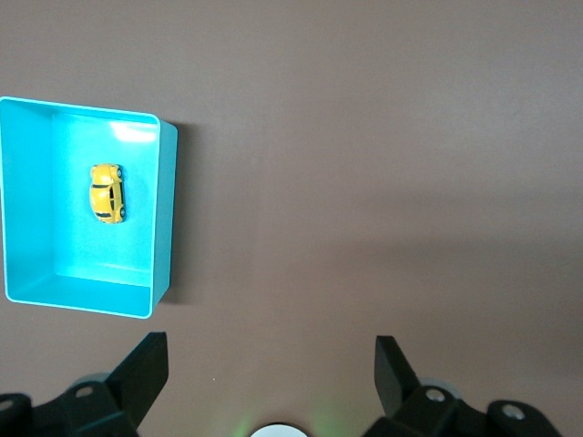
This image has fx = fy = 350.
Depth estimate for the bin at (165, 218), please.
about 23.1 in
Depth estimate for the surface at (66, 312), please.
about 26.7 in
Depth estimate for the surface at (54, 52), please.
about 23.2 in
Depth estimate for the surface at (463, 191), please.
about 24.1 in
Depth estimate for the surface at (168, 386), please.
about 27.7 in
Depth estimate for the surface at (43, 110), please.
about 22.7 in
